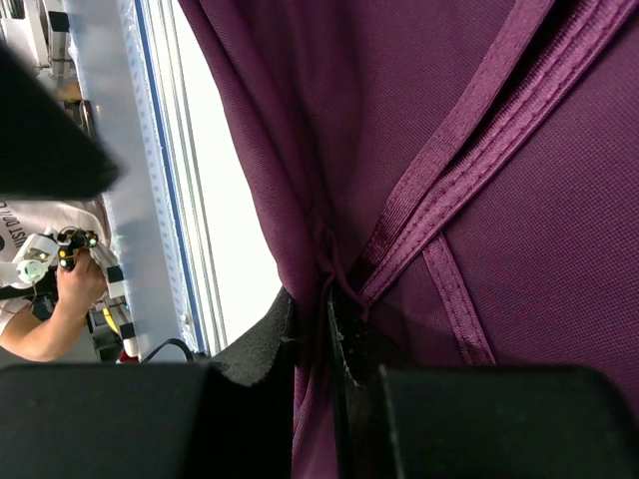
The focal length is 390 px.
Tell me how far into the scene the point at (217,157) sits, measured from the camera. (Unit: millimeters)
about 231 millimeters
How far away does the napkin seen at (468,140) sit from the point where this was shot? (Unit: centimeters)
about 9.3 centimeters
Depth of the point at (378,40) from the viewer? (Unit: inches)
about 4.2 inches
